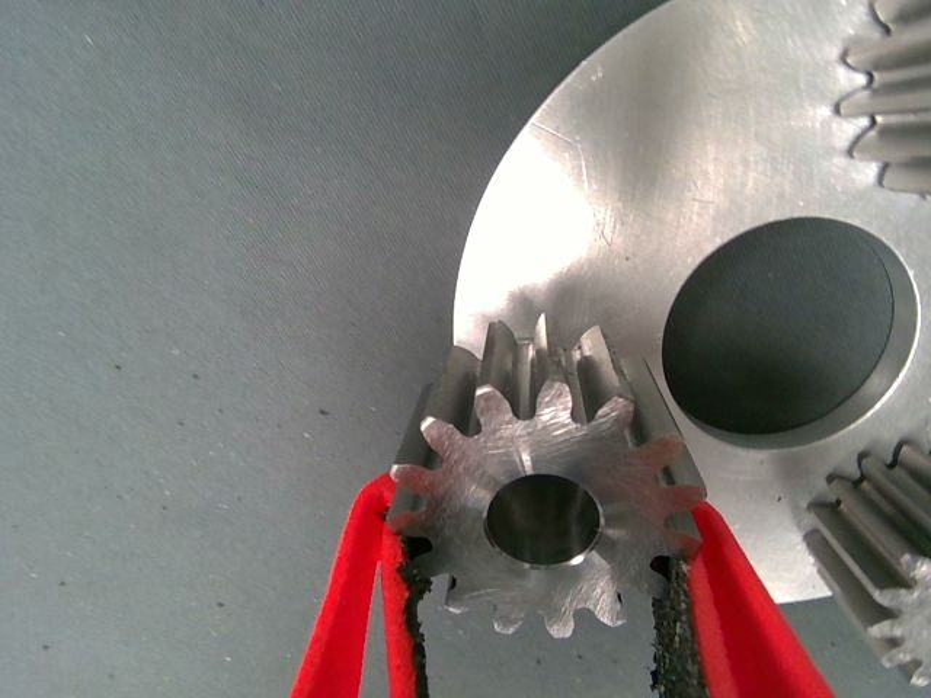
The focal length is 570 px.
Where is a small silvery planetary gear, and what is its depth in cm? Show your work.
Location: (544, 515)
Edges: (422, 572), (633, 418)
Apparent size = sqrt((633 - 422)^2 + (572 - 418)^2) = 261 px
Real size: about 3.6 cm
Distance from the camera = focal length * real size / apparent size = 570 * 3.6 / 261 = 7.9 cm
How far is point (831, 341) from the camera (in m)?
0.117
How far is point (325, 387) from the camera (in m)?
0.129
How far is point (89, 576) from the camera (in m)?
0.154
